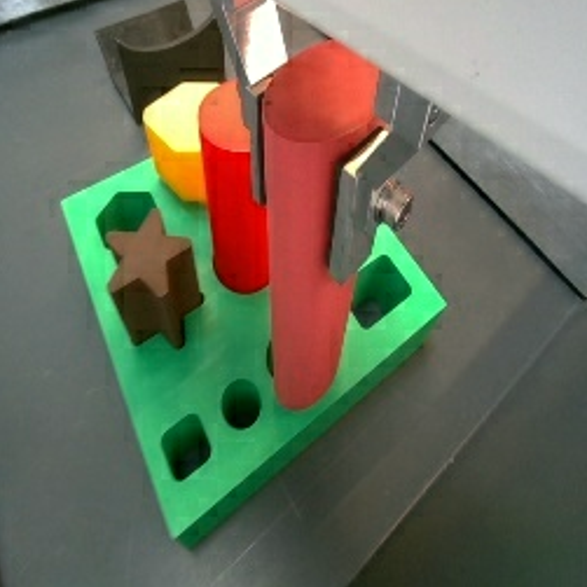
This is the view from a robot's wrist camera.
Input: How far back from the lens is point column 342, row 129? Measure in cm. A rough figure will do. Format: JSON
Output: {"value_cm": 13}
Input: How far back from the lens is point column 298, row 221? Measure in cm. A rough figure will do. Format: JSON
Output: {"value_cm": 15}
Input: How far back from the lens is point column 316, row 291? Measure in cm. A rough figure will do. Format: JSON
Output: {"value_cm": 17}
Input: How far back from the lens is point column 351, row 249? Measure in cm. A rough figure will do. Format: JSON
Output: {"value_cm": 14}
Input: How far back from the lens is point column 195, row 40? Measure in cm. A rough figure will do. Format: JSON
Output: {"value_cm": 41}
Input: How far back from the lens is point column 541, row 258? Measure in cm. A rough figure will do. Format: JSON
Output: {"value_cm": 38}
